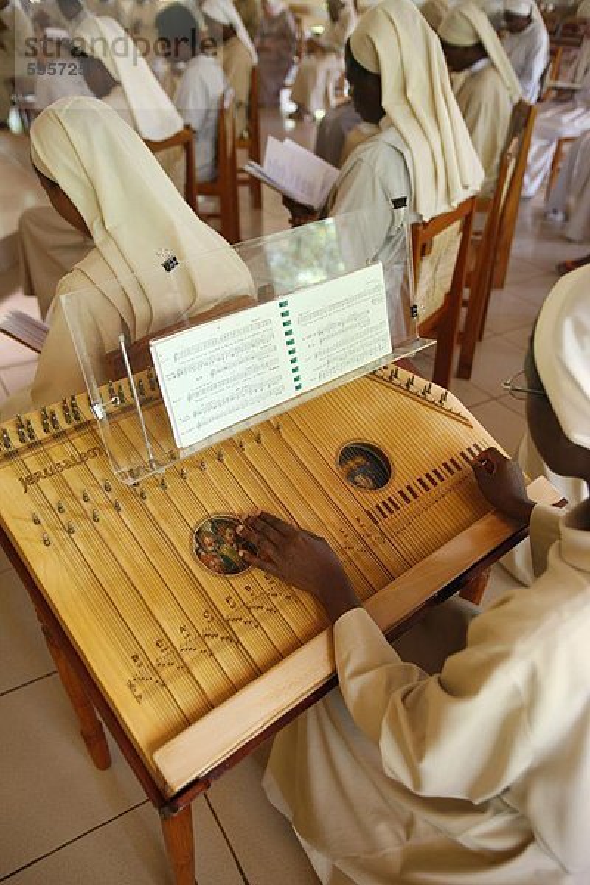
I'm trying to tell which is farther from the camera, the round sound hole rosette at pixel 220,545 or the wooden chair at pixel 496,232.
The wooden chair.
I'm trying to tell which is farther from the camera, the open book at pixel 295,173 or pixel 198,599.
The open book at pixel 295,173.
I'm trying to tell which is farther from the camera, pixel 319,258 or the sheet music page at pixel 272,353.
Pixel 319,258.
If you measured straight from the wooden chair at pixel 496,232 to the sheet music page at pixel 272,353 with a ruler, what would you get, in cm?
~143.7 cm.
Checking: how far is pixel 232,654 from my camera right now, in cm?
~106.9 cm.
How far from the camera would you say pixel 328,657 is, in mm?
~1086 mm.
